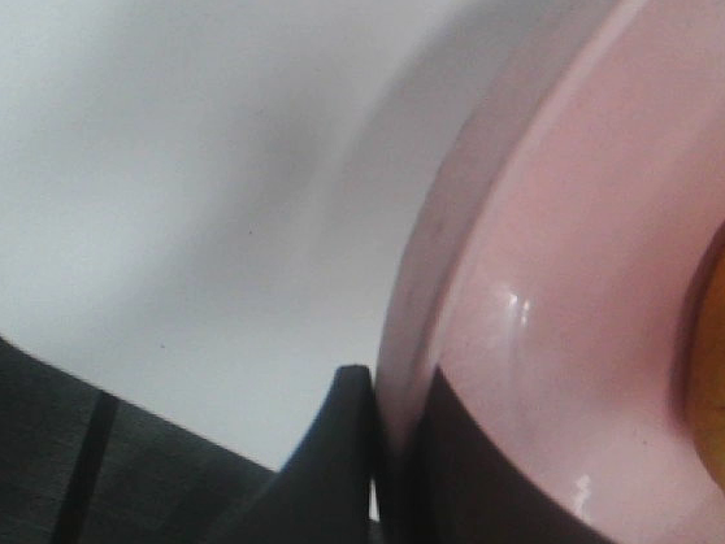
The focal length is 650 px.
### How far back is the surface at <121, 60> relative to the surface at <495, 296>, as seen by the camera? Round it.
About 0.04 m

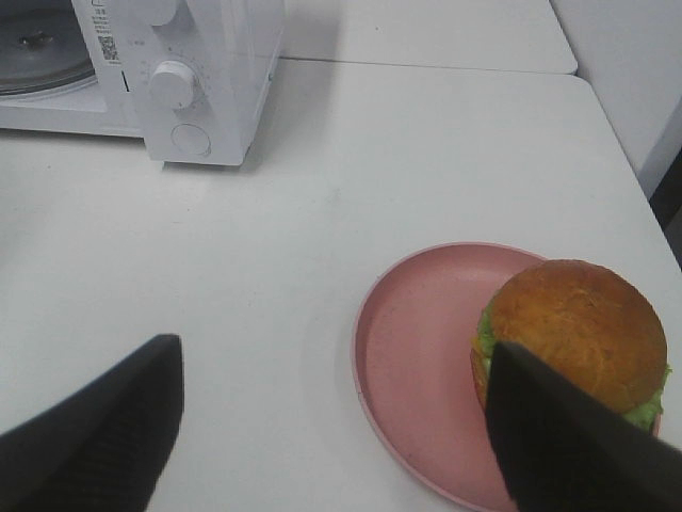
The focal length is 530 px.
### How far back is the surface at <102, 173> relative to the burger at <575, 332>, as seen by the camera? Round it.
About 0.22 m

